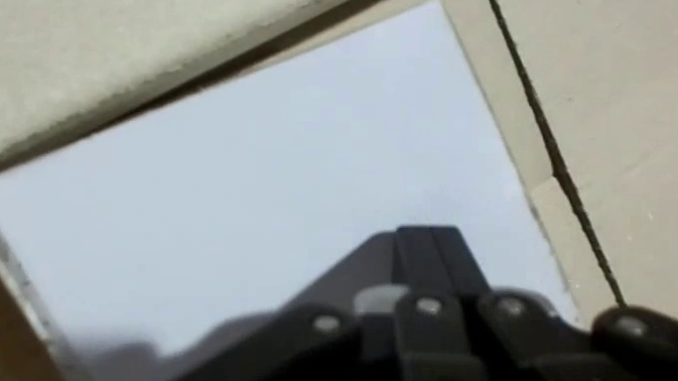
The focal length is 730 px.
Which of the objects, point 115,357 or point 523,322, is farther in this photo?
point 115,357

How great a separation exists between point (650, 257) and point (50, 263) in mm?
345

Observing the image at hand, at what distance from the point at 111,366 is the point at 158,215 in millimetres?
47

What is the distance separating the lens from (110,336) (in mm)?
208

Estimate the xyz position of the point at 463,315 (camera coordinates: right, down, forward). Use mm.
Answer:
(22, 22, 131)

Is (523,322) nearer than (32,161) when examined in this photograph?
Yes

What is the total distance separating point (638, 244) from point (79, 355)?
1.077 feet

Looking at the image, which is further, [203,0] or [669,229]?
[669,229]

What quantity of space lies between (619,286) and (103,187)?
317mm

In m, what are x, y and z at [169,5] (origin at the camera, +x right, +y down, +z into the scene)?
(-0.051, -0.056, 0.217)

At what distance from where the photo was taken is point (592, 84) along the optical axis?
406mm

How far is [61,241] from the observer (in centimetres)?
20.5

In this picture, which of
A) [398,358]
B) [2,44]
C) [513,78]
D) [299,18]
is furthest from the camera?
[513,78]

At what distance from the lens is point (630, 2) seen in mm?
415

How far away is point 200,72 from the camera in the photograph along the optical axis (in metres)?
0.24

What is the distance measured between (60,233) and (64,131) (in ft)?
0.10

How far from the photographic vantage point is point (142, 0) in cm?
21.4

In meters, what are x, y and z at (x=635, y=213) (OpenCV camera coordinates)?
(0.167, 0.013, 0.423)

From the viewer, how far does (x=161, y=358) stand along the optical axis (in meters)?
0.21

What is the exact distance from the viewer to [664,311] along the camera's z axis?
436 millimetres

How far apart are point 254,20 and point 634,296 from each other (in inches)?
11.80

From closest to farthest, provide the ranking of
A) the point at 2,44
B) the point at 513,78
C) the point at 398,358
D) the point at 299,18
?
the point at 398,358
the point at 2,44
the point at 299,18
the point at 513,78

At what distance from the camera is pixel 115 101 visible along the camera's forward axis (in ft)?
0.70
